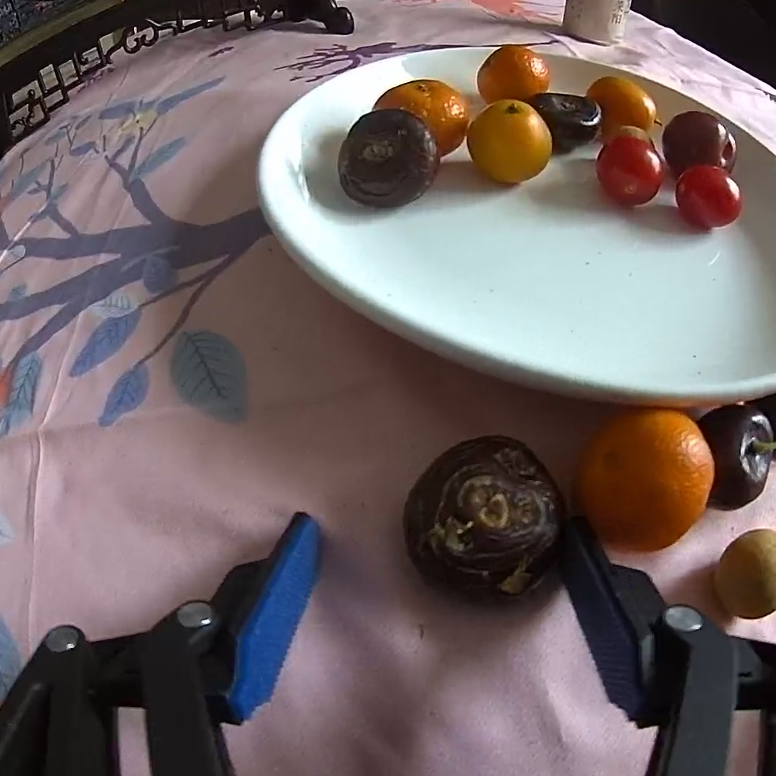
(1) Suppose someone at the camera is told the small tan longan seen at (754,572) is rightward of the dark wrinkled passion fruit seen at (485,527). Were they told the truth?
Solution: yes
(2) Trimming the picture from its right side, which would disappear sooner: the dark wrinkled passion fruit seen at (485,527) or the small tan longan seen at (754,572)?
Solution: the small tan longan
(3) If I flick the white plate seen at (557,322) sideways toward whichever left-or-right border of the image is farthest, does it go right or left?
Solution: left
